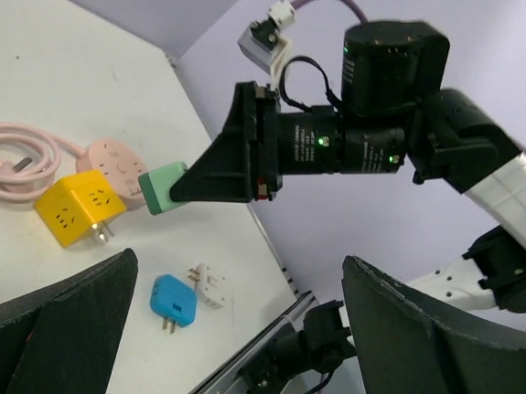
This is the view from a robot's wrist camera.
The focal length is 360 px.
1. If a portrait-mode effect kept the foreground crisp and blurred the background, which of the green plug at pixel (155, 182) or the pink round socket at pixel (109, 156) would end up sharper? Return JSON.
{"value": "the green plug"}
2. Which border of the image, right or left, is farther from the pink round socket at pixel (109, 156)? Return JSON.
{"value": "right"}
